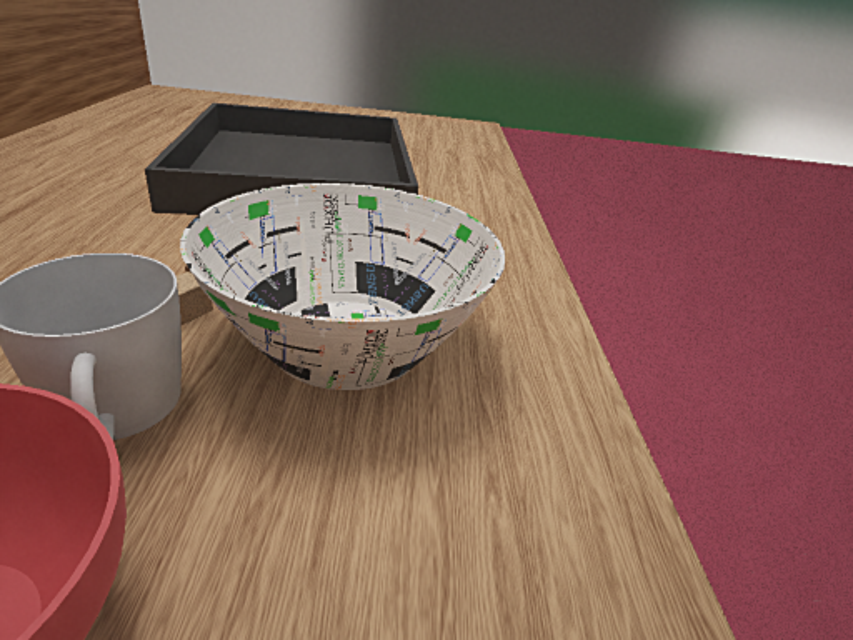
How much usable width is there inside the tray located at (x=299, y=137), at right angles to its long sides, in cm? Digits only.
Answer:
29.6
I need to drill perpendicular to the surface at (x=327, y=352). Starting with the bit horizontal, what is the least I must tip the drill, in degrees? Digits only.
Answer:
28
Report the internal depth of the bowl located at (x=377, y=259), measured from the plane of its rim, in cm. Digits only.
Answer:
9.5
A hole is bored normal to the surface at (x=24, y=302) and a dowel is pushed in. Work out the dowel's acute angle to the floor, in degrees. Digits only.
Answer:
4
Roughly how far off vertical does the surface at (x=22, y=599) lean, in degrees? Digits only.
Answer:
90
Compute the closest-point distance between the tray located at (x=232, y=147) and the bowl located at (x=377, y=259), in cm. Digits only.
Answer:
14.7
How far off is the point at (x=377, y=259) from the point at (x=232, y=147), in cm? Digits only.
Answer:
48.4
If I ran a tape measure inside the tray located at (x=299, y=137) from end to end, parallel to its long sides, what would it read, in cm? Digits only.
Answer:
34.5
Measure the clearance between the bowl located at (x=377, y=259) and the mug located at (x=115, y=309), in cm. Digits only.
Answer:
0.9
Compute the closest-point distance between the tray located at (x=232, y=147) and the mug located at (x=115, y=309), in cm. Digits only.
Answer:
28.2
